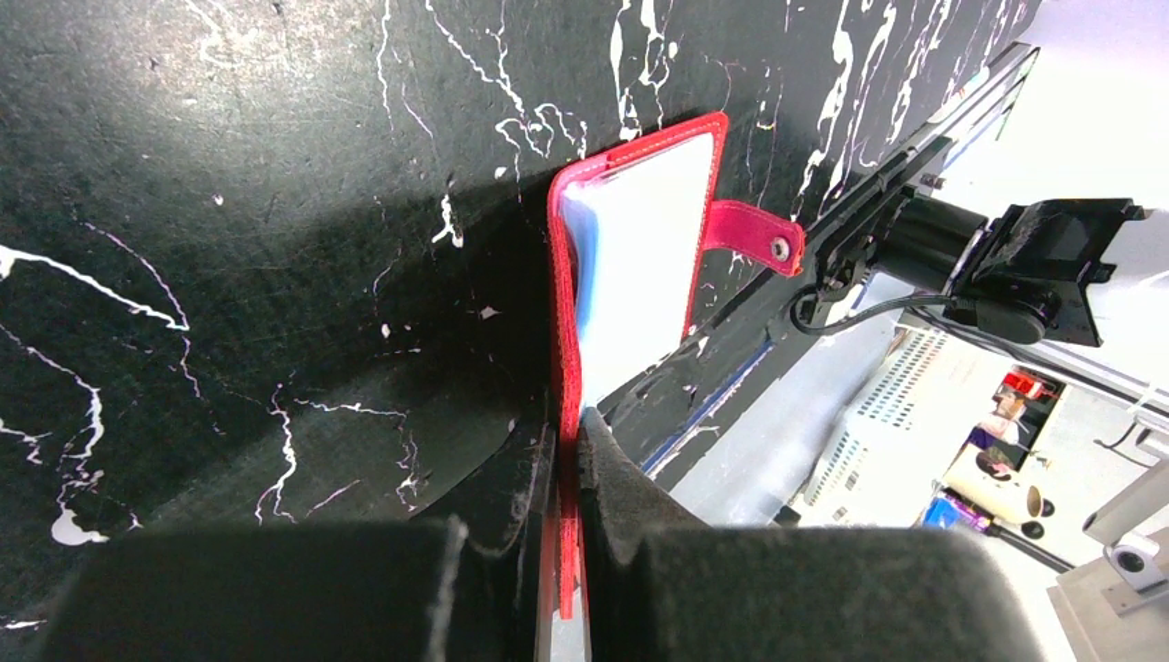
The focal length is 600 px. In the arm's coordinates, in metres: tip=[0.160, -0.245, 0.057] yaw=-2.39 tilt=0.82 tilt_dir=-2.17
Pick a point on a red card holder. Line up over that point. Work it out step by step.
Red card holder: pixel (740, 228)
Where the gripper would land: (456, 329)
Error right in the picture ~ 0.116 m
Error up in the picture ~ -0.007 m (measured in the arm's xy plane; from this camera angle, the point appears above the landing spot)
Picture right, in the arm's axes = (cos(yaw), sin(yaw)) = (cos(-2.39), sin(-2.39)) = (-0.731, -0.683)
Picture up, in the arm's axes = (-sin(yaw), cos(yaw)) = (0.683, -0.731)
Move = error right * picture right + error up * picture up = 0.116 * (-0.731, -0.683) + (-0.007) * (0.683, -0.731) = (-0.090, -0.074) m
Target = tip + move = (0.160, -0.245) + (-0.090, -0.074) = (0.070, -0.319) m
Length of the move = sqrt((-0.090)**2 + (-0.074)**2) = 0.117 m
Lined up before moving (within 0.02 m)? 0.117 >= 0.02, so no
